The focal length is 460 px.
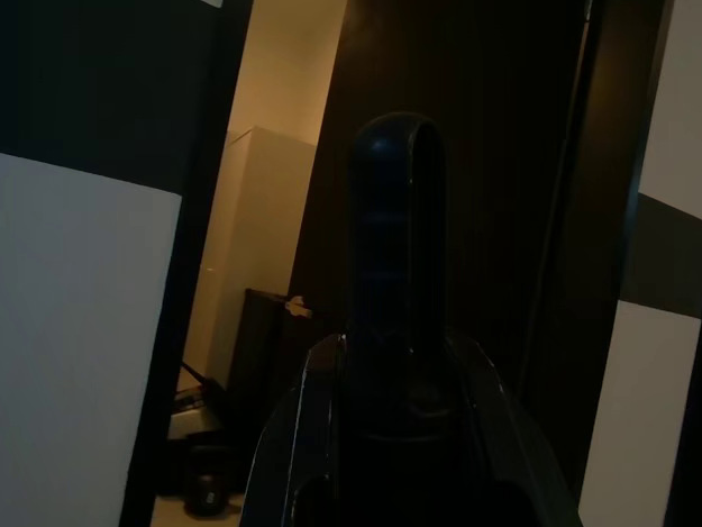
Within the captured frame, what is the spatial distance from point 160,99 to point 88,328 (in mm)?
230

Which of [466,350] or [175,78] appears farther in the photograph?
[175,78]

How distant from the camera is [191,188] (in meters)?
0.464

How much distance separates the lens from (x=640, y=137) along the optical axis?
86.9 centimetres

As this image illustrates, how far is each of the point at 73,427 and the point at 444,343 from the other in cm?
47.4

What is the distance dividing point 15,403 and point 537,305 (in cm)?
88.8

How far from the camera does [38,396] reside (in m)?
0.417

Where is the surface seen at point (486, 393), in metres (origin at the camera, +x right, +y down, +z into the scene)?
(0.022, 0.021, 0.074)

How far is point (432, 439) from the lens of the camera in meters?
0.074

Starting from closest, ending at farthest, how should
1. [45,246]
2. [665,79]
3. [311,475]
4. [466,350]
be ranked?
[311,475]
[466,350]
[45,246]
[665,79]

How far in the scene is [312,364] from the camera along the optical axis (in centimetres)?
8.1

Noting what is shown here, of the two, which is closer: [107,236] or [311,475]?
[311,475]

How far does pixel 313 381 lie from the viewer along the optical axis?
0.254ft

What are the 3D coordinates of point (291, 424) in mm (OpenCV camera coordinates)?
(-9, 24, 70)

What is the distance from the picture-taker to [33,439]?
16.53 inches

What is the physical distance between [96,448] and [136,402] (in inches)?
2.11

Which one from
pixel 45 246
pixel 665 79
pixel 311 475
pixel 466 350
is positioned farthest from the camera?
pixel 665 79

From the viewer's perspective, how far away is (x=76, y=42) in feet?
1.329

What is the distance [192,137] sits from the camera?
45.9 cm

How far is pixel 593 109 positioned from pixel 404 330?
1031 mm

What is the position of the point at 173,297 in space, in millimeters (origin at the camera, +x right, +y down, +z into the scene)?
(-182, 34, 467)

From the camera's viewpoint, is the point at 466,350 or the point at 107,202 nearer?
the point at 466,350
